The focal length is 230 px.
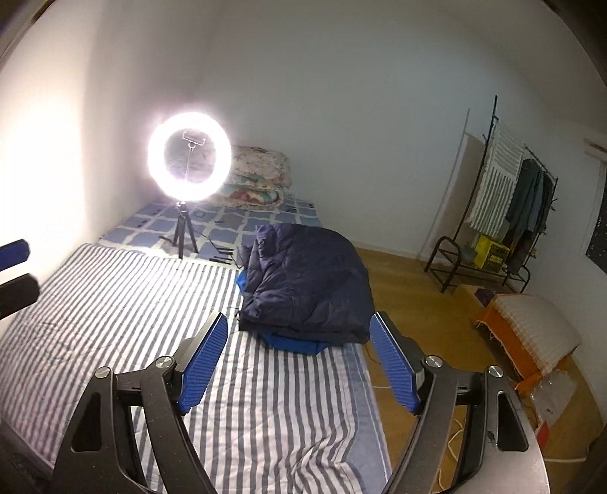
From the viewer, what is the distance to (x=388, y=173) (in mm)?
1703

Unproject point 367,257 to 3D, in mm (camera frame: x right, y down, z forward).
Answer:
(552, 42, 1825)

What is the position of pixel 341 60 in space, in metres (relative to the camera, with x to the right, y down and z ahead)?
(0.316, -1.411, 1.272)

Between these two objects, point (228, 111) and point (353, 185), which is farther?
point (353, 185)

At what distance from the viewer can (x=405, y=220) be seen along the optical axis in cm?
189.9

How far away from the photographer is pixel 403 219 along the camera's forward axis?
189.1 cm

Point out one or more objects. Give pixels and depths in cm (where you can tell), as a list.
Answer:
- small tripod [189,157]
- folded floral quilt [258,174]: 121.0 cm
- clothes rack [508,205]
- orange stool [531,326]
- striped bed cover [113,303]: 41.9 cm
- folded navy puffer jacket [307,277]: 42.7 cm

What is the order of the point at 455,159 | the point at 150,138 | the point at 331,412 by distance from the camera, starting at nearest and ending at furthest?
1. the point at 331,412
2. the point at 150,138
3. the point at 455,159

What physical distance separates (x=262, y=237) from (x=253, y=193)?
85.4 centimetres

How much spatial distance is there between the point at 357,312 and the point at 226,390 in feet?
0.868

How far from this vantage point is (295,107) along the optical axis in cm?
145.7

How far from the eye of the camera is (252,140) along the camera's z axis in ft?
5.142

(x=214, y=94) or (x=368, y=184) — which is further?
(x=368, y=184)

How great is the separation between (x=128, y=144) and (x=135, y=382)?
3.296ft

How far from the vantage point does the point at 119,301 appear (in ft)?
1.425

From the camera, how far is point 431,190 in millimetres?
1764

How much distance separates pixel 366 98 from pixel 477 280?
1861 millimetres

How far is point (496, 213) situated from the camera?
1.431m
